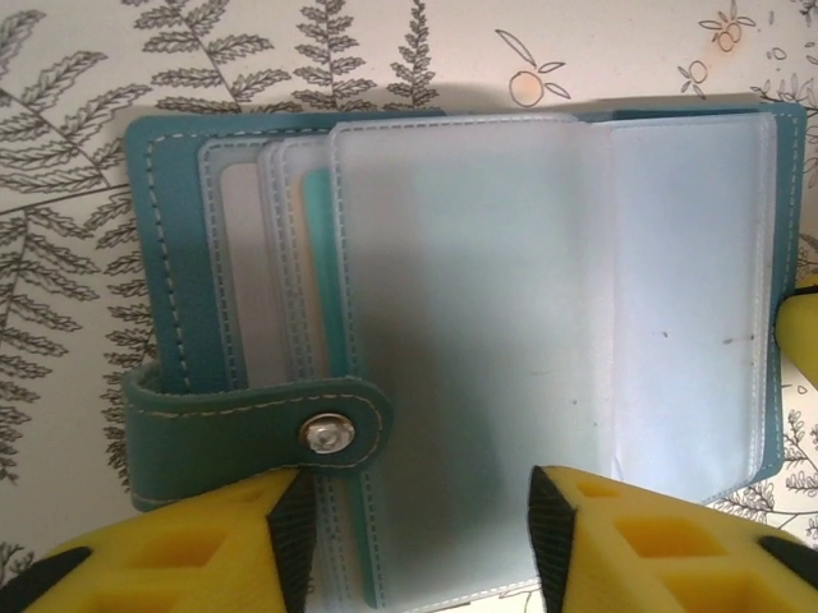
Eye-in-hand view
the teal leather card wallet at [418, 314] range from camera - 0.09 metres.
